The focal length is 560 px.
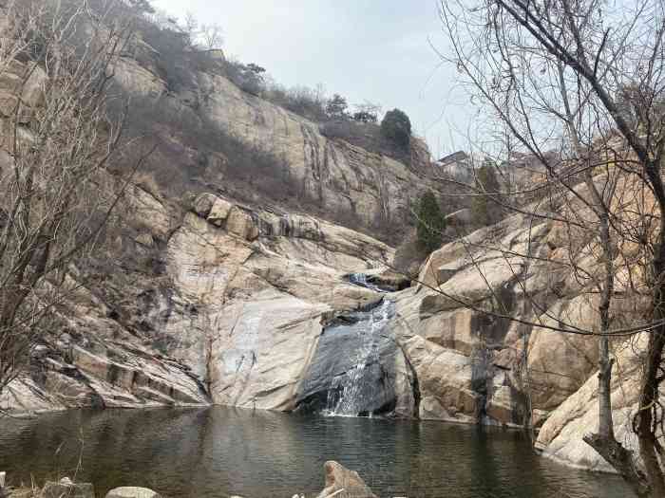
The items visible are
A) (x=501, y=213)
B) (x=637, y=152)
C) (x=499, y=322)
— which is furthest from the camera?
(x=499, y=322)

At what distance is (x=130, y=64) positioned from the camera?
137 ft

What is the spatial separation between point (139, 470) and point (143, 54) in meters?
40.6

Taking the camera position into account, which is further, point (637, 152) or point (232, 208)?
point (232, 208)

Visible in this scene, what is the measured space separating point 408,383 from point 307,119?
124 ft

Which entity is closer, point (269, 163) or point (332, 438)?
point (332, 438)

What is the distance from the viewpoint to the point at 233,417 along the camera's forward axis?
18.4 meters

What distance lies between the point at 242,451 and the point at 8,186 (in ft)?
31.8

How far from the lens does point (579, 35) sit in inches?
122

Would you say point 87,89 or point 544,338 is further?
point 544,338

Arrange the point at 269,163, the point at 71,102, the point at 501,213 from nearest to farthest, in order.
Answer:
the point at 71,102 < the point at 501,213 < the point at 269,163

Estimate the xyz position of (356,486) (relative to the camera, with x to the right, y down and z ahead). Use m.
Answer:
(0.35, 3.41, 8.09)

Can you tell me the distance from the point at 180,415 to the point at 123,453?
7187mm

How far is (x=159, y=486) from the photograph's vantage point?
9219 millimetres

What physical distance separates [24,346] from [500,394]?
1690 cm

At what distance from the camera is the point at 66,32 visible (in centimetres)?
493

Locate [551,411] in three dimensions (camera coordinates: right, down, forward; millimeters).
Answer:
(6502, 4824, 16734)

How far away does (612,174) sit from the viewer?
4383 mm

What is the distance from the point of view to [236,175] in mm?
40406

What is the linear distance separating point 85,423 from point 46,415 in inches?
63.5

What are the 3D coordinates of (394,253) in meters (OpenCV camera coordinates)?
(3.98, 0.30, 36.03)

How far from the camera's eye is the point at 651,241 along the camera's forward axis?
3.47 meters

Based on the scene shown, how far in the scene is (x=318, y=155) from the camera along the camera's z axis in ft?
159
